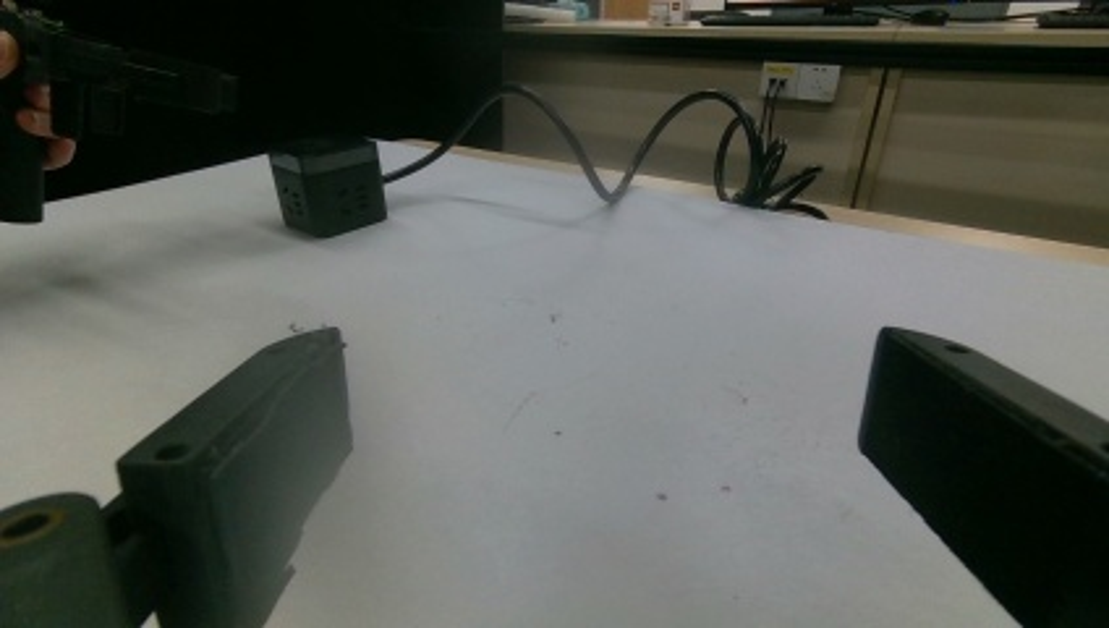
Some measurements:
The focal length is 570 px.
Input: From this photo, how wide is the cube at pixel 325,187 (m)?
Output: Around 0.073 meters across.
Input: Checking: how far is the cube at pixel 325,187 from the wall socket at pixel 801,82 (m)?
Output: They're about 1.285 meters apart.
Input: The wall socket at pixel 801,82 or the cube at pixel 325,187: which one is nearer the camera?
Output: The cube.
